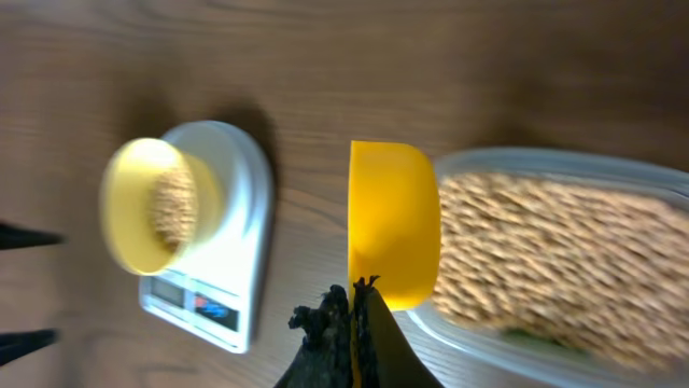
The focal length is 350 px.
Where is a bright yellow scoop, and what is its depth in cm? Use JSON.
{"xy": [393, 189], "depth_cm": 11.4}
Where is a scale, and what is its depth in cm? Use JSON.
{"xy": [201, 295], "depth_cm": 35.7}
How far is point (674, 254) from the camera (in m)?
0.178
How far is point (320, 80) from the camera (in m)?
0.331
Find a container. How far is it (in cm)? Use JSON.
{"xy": [553, 364], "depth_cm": 18.6}
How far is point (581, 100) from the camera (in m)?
0.241
